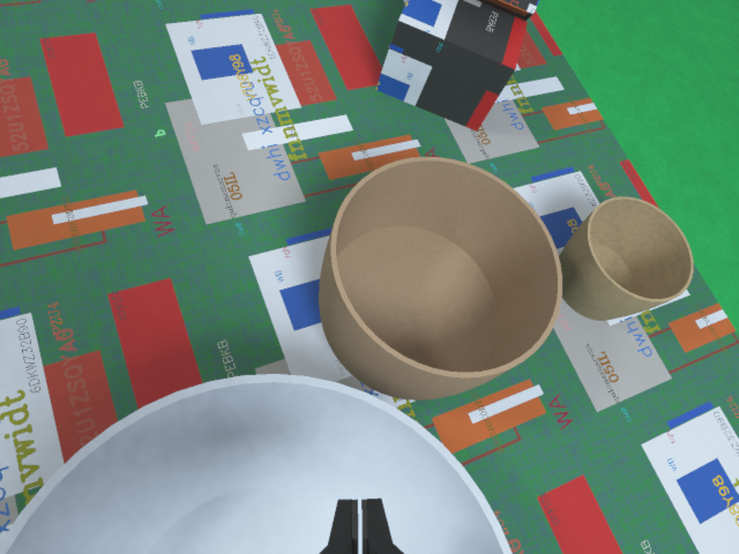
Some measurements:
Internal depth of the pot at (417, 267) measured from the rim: 2.2 inches
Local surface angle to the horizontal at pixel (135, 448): 67 deg
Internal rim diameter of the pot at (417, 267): 3.9 inches
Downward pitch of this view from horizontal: 62 deg
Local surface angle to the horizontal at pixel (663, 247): 84 deg
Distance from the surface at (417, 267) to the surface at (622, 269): 4.9 inches
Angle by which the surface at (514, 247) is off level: 88 deg
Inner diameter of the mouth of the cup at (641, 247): 2.2 inches
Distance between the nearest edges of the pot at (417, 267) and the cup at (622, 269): 1.3 inches
